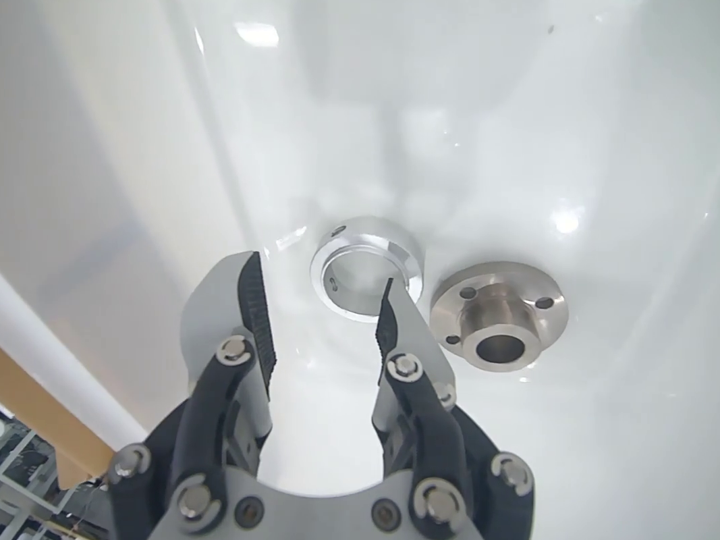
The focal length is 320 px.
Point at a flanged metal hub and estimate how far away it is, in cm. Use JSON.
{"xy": [497, 317], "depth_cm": 12.6}
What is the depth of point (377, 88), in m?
0.105
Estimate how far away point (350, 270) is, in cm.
15.2
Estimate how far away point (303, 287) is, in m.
0.172
